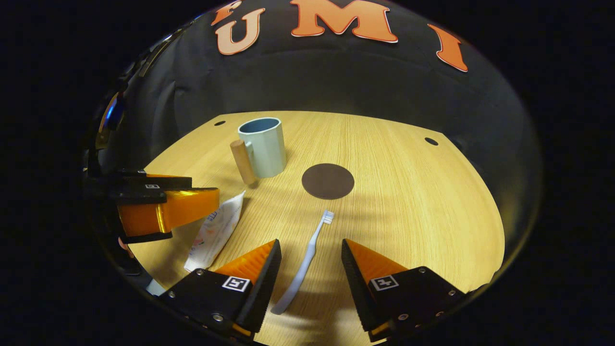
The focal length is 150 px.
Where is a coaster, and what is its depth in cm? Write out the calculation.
Pixel: (327, 181)
Endpoints: (301, 181), (354, 181)
Size in the image = 354 - 301 = 53 px
Actual size: about 9.0 cm
Distance from the camera = focal length * actual size / size in the image = 150 * 9.0 / 53 = 25.5 cm
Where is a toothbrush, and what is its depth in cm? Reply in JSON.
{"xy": [307, 259], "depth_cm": 15.3}
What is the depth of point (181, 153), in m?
0.35
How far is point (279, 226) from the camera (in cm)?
19.3
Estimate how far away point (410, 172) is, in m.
0.27
